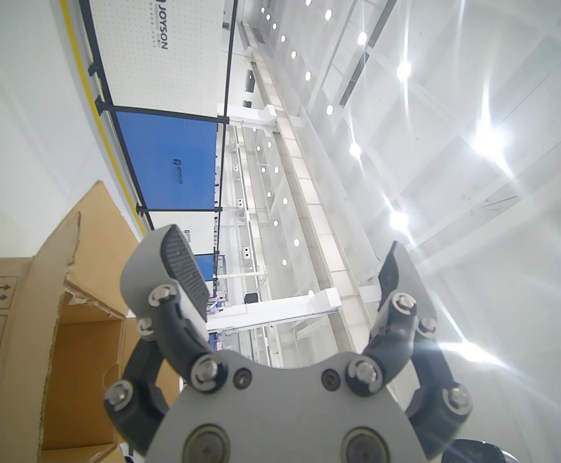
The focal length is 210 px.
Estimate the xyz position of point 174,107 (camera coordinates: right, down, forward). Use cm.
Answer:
(-106.8, -117.3, 192.1)

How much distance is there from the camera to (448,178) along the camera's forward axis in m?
3.510

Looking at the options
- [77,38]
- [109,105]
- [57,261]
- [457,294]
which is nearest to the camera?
[57,261]

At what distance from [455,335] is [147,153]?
17.160 feet

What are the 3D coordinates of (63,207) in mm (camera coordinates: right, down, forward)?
(-1530, -161, 1340)

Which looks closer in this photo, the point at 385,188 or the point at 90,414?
the point at 90,414

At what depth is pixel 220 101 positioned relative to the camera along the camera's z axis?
79.61 inches

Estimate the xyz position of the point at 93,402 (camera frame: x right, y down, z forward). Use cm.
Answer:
(-34.6, 30.6, 33.8)

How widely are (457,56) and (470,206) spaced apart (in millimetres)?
2406

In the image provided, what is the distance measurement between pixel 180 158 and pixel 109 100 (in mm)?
773

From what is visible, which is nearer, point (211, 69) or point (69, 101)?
point (69, 101)

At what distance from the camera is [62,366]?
353 mm

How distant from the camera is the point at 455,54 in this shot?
3018 millimetres

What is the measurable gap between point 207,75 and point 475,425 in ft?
19.754

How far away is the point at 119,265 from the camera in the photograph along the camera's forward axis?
0.361 metres

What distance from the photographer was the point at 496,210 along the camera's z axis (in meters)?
3.018

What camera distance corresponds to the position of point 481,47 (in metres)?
2.679

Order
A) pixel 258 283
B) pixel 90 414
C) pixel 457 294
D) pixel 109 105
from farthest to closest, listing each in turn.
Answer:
pixel 258 283, pixel 457 294, pixel 109 105, pixel 90 414

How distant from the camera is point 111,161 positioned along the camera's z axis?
2035 mm

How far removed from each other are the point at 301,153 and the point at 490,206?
200.70 inches

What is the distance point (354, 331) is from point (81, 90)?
17.740ft

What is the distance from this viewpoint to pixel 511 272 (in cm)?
275.1

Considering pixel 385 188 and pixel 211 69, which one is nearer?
pixel 211 69
